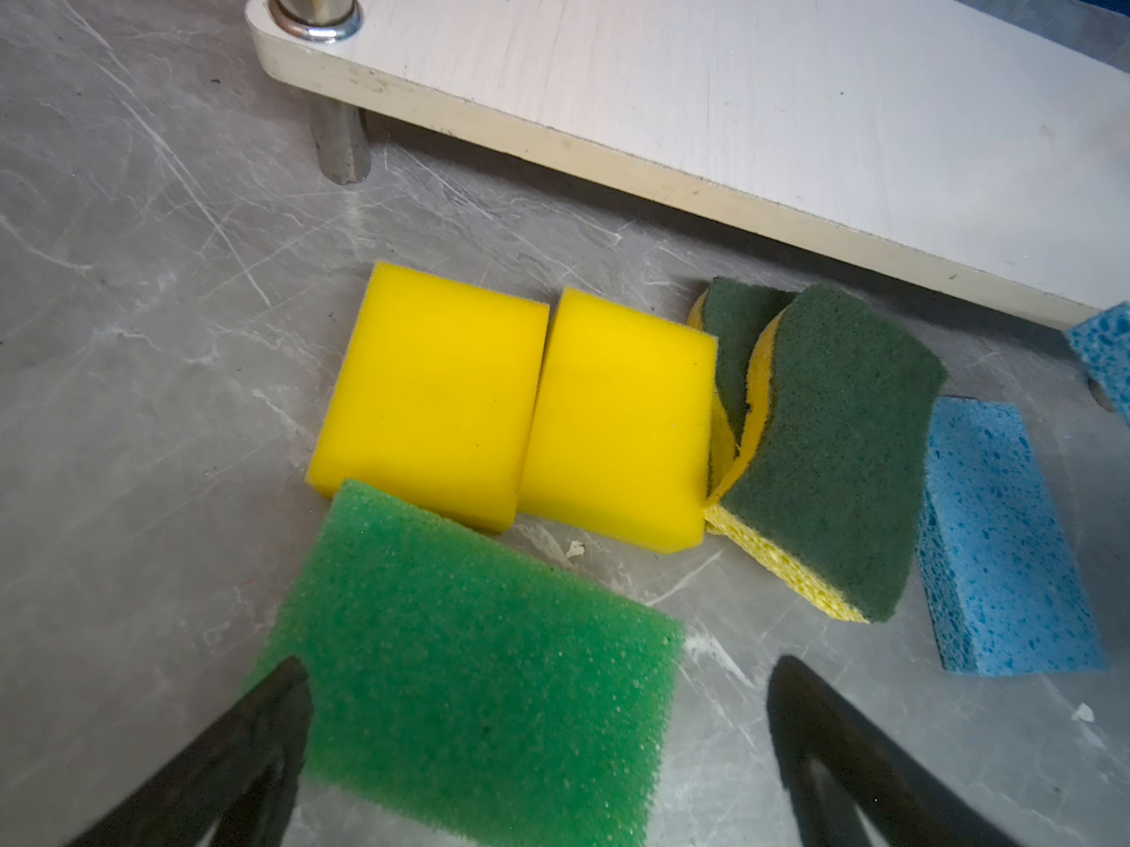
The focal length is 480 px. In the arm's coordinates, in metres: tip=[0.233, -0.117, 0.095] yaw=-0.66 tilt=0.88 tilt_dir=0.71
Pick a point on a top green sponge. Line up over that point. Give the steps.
Top green sponge: at (468, 661)
Where the gripper would land: (501, 671)
Gap right in the picture ≈ -0.009 m
Gap up in the picture ≈ 0.002 m
Picture right, in the arm's axes = (cos(yaw), sin(yaw)) = (cos(-0.66), sin(-0.66)) = (0.790, -0.613)
Picture up, in the arm's axes = (-sin(yaw), cos(yaw)) = (0.613, 0.790)
Move = gap right × picture right + gap up × picture up = -0.009 × (0.790, -0.613) + 0.002 × (0.613, 0.790) = (-0.006, 0.007) m
Goal = tip + move = (0.233, -0.117) + (-0.006, 0.007) = (0.227, -0.110) m
Length of the move = √((-0.006)² + 0.007²) = 0.009 m
Lined up before the move (within 0.02 m)? 0.009 < 0.02, so yes
